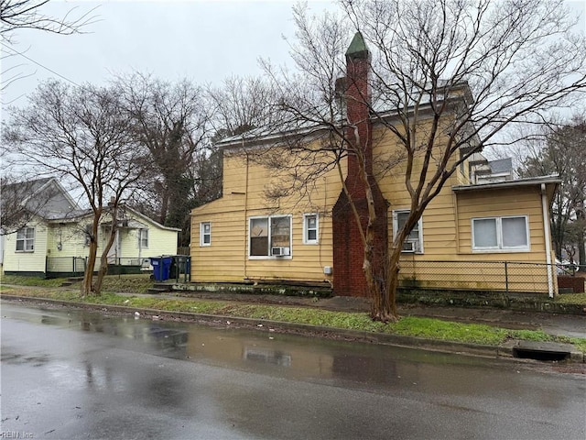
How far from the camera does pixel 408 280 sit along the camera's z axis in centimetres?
1362

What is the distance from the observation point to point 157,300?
14555mm

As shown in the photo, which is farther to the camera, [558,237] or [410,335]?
[558,237]

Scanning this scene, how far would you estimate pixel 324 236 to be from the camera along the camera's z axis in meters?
15.1

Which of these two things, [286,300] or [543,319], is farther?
[286,300]

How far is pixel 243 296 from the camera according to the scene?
15500 mm

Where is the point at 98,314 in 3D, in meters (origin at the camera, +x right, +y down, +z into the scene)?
(-6.15, 3.00, 13.20)

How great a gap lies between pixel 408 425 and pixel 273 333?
5.97 meters

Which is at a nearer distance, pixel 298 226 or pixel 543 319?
pixel 543 319

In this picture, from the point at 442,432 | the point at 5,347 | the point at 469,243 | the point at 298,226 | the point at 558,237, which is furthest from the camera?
the point at 558,237

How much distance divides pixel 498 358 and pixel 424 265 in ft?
19.3

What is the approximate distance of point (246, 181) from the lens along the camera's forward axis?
17.0m

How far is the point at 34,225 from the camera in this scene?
25984 mm

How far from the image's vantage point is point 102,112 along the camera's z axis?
1590 cm

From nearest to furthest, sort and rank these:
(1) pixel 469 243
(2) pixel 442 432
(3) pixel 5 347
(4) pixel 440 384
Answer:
1. (2) pixel 442 432
2. (4) pixel 440 384
3. (3) pixel 5 347
4. (1) pixel 469 243

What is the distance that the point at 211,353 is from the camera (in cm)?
778

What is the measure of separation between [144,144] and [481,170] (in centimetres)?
1563

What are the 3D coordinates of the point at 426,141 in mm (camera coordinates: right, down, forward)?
(4085, -2401, 12797)

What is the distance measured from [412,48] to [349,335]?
22.1 ft

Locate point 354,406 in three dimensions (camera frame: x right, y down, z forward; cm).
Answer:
(74, 223, 500)

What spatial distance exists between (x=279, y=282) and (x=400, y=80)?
28.5 ft

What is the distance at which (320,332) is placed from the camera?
32.7 feet

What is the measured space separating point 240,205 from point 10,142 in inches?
361
